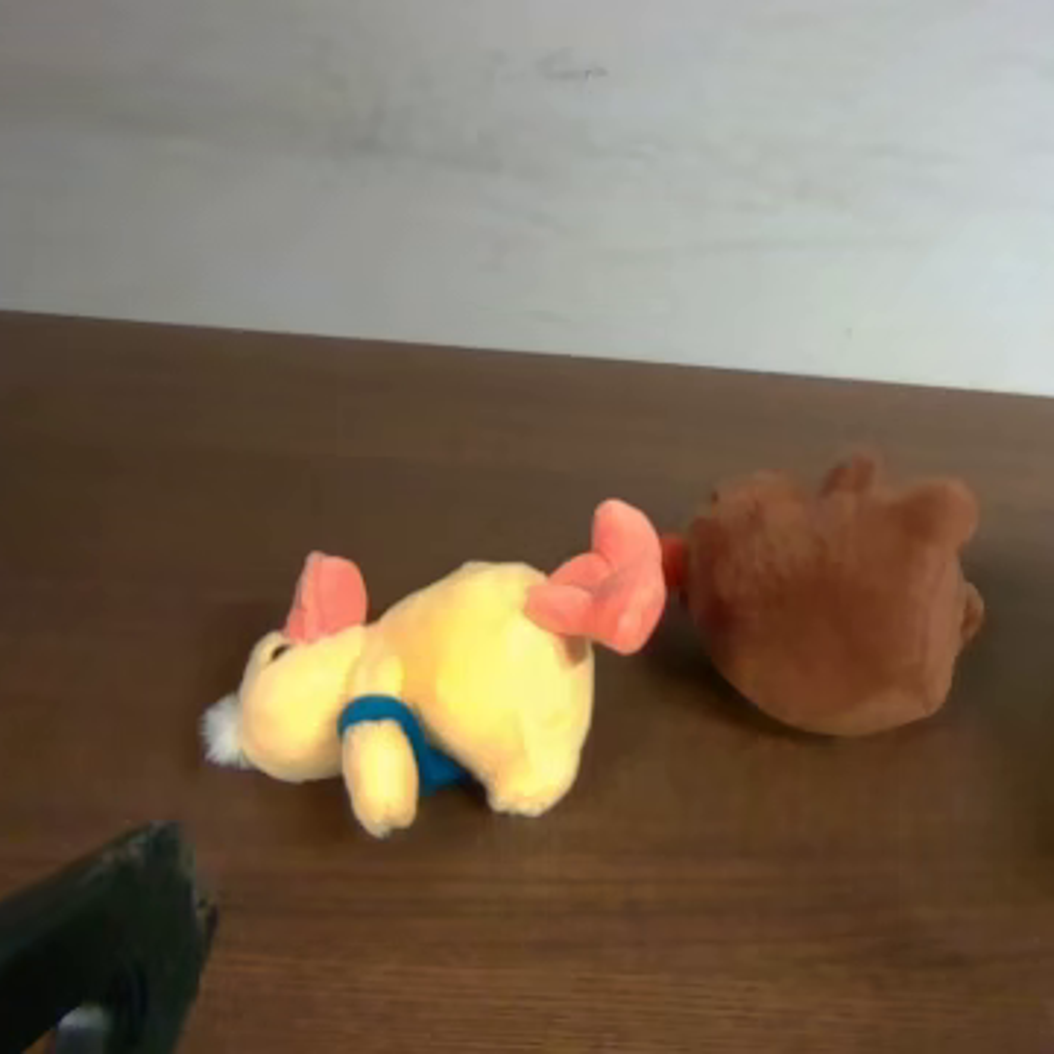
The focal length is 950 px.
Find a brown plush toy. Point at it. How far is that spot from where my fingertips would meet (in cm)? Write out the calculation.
Where the fingertips would meet: at (660, 867), depth: about 9.5 cm
Brown plush toy: at (812, 572), depth: about 32.9 cm
Ahead = object depth - fingertip depth = 32.9 - 9.5 = 23.4 cm
Right of the fingertips: about 5.0 cm
Down from the fingertips: about -1.9 cm
Straight-line distance = sqrt(ahead^2 + right^2 + down^2) = sqrt(23.4^2 + 5.0^2 + (-1.9)^2) = 24.0 cm
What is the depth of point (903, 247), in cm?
60.0
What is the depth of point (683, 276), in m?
0.609
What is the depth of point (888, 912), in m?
0.292
